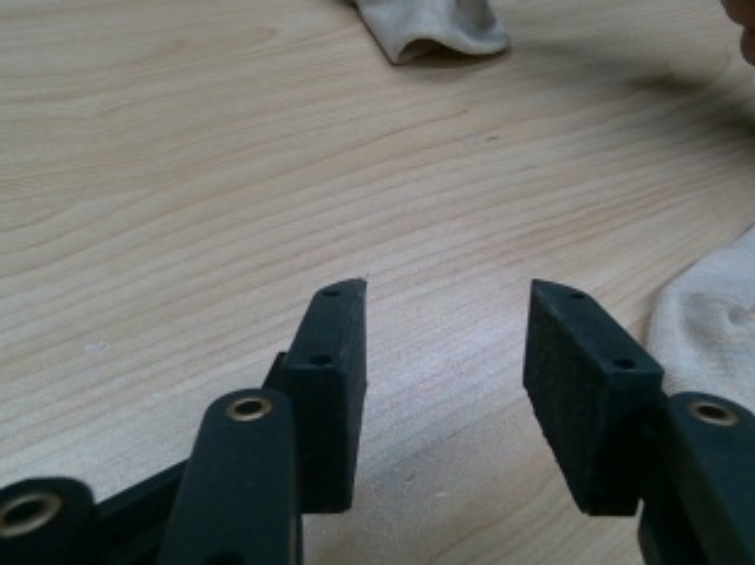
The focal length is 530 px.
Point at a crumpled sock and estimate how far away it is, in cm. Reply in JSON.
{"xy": [433, 28], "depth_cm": 23.0}
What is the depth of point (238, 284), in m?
0.155
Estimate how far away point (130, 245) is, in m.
0.160
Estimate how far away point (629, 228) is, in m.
0.191
